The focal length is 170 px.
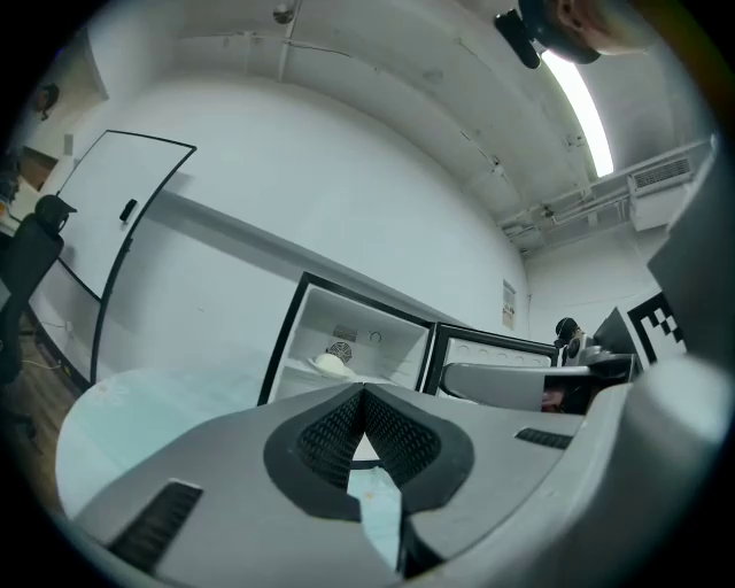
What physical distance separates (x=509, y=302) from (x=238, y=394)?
274.4cm

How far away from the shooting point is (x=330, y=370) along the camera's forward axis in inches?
16.57

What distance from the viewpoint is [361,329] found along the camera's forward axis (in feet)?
2.10

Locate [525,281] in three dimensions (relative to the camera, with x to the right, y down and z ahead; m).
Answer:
(2.497, -0.188, 2.190)

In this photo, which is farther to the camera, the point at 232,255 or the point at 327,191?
the point at 327,191

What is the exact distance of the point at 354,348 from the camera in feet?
2.03

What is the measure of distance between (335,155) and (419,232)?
826 millimetres

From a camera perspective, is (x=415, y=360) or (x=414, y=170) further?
(x=414, y=170)

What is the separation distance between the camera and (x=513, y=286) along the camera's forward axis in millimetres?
1937

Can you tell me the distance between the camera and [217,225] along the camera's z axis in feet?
2.59

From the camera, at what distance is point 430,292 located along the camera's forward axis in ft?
3.93

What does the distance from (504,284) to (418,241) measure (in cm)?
149.6

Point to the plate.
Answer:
(332, 364)

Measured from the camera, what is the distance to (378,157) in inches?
46.78

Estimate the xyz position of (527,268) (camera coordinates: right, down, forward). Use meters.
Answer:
(2.625, -0.422, 2.239)

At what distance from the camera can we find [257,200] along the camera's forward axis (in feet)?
2.54

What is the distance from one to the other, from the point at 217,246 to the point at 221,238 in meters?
0.05

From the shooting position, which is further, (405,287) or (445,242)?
(445,242)
